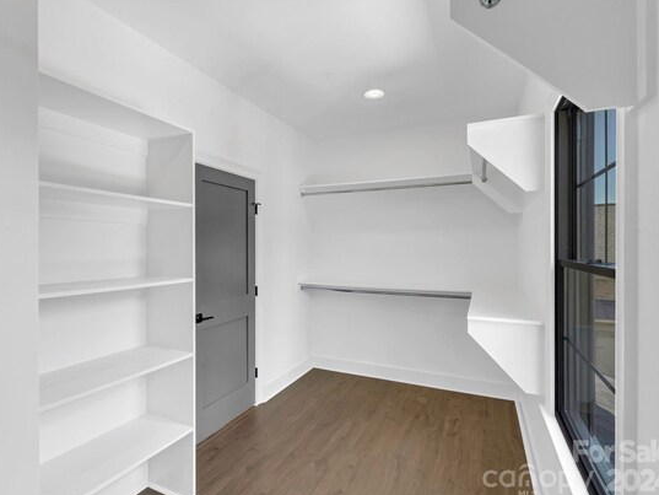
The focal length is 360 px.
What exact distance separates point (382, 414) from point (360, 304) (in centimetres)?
121

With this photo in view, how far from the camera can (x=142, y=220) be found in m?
2.04

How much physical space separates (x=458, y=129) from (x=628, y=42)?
9.87ft

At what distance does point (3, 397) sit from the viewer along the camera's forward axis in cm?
97

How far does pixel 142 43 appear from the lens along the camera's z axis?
6.58 ft

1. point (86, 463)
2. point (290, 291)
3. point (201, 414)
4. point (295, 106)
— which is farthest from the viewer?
point (290, 291)

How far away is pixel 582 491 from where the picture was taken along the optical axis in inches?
50.2

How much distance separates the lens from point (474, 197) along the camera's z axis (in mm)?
3467

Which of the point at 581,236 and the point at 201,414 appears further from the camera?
the point at 201,414

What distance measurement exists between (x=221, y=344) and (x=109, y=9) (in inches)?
86.9

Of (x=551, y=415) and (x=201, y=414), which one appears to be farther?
(x=201, y=414)

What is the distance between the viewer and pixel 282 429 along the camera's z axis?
8.89 feet

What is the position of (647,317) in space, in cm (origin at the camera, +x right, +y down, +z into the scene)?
(56, 12, 67)

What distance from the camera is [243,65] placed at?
7.77 ft

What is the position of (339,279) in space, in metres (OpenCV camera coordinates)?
(0.10, 0.35, 3.94)

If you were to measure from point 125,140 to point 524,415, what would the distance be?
335 centimetres

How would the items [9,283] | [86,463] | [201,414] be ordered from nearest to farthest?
[9,283] < [86,463] < [201,414]

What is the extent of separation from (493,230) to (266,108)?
235cm

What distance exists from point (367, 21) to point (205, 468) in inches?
110

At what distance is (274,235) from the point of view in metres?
3.35

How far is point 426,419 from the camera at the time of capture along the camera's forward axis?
2.94 m

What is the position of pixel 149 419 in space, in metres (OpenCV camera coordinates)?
(-1.05, 1.00, 1.99)

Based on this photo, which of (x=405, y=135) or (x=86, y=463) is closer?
(x=86, y=463)
